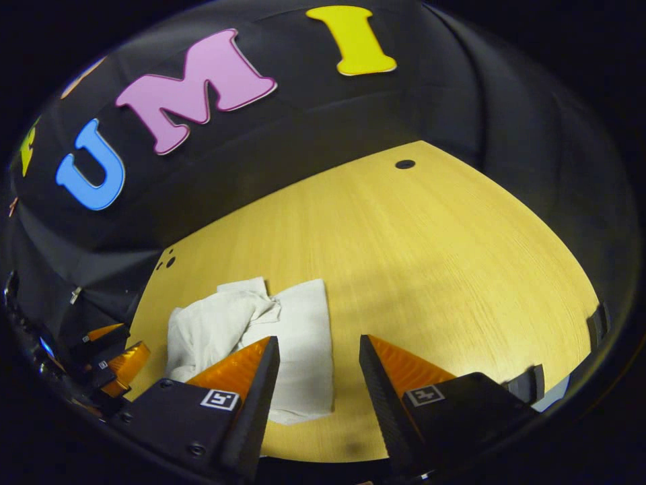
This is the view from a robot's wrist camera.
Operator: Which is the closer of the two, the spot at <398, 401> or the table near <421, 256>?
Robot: the spot at <398, 401>
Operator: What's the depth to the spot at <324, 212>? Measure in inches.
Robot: 19.7 inches
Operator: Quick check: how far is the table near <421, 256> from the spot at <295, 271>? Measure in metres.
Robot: 0.223 metres
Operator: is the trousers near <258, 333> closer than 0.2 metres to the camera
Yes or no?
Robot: no
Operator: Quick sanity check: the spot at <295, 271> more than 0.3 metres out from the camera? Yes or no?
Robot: yes
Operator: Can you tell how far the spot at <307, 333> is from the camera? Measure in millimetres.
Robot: 270 millimetres
